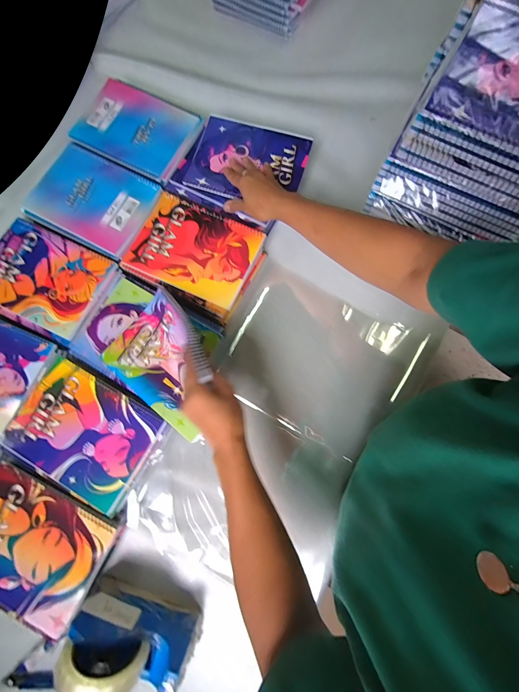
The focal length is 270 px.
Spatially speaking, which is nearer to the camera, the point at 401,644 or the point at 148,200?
the point at 401,644

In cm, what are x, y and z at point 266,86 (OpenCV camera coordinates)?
(1.5, -55.6, 56.6)

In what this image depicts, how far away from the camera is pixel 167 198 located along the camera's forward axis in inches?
18.23

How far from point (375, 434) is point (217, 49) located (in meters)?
0.834

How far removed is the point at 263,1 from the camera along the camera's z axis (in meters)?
0.540

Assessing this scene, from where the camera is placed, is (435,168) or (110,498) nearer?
(435,168)

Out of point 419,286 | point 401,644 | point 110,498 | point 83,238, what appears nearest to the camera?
point 401,644

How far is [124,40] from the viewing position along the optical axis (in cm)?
57.4

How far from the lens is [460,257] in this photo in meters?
0.239

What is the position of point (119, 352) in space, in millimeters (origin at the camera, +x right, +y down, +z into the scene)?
(-218, 9, 420)

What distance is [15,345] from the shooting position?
42.3cm

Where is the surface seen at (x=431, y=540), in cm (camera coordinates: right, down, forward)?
(12.1, 13.6, 18.8)

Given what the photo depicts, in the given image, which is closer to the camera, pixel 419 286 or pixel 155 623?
pixel 419 286

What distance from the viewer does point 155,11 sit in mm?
579

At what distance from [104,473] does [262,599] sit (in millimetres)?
267

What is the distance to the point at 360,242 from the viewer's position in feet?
1.087

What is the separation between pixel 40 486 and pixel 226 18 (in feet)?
3.221

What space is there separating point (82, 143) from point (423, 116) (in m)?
0.552

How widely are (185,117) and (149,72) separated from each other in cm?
18.8

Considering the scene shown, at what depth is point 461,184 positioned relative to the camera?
1.021ft

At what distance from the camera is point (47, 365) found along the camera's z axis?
42.2cm

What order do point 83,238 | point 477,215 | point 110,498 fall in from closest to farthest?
point 477,215 → point 110,498 → point 83,238

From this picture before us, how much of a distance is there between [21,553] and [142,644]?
0.205 metres
